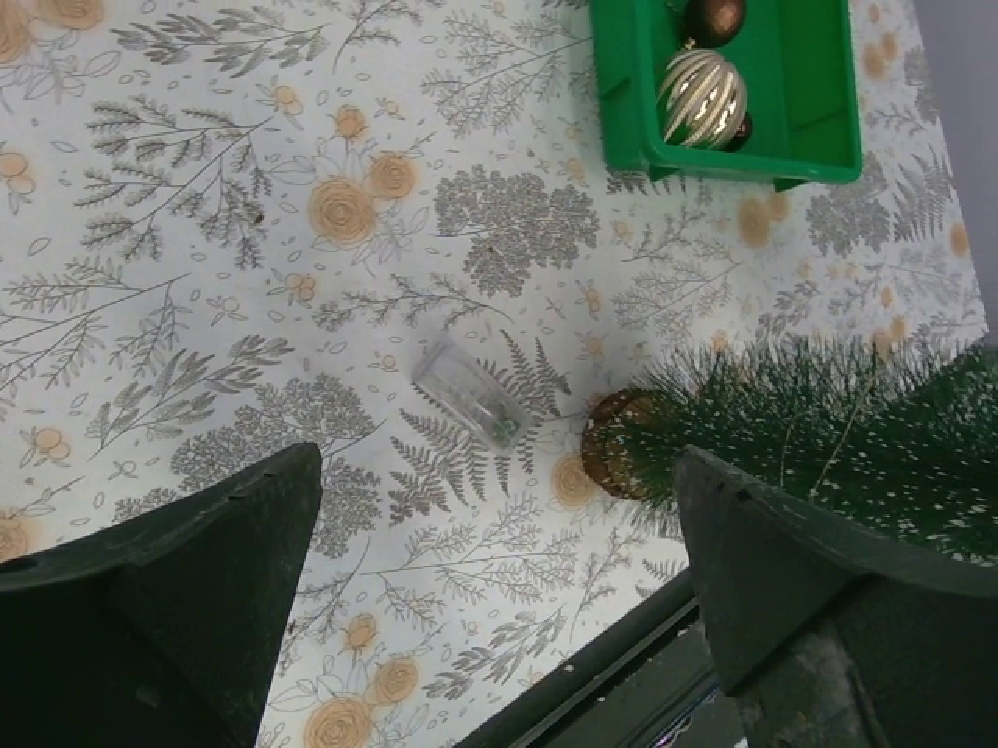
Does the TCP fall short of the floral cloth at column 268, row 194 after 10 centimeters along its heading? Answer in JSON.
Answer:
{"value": true}
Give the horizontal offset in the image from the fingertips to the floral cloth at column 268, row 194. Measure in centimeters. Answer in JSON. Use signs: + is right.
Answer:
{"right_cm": -13.0}
